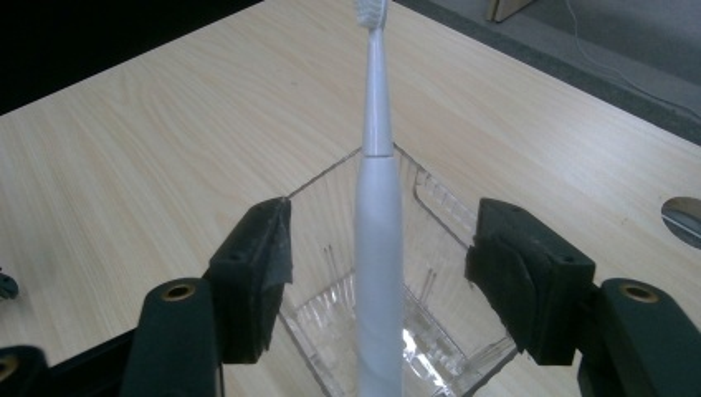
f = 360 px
closest to lens, the cup seen at (438, 330) or the toothbrush handle seen at (377, 248)	the toothbrush handle
closest to lens, pixel (529, 68) or pixel (559, 38)	pixel (529, 68)
closest to lens, pixel (524, 242) or pixel (190, 45)	pixel (524, 242)
closest to lens, pixel (381, 323) or pixel (329, 268)	pixel (381, 323)
pixel (531, 285) depth estimate	0.07 m
the cup seen at (438, 330) to the toothbrush handle seen at (377, 248) dist	0.12 m
